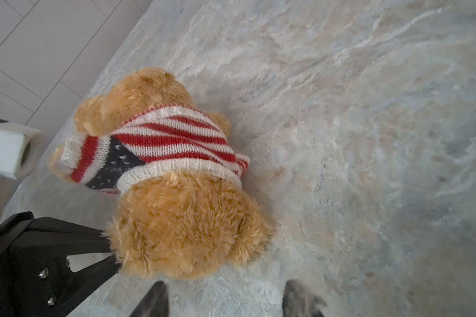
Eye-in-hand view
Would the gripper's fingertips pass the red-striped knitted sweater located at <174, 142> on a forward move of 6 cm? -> No.
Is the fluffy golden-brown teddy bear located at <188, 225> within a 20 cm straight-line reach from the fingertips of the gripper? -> Yes.
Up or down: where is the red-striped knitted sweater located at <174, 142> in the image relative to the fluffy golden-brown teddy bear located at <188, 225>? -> Up.
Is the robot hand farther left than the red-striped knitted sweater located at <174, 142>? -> No.
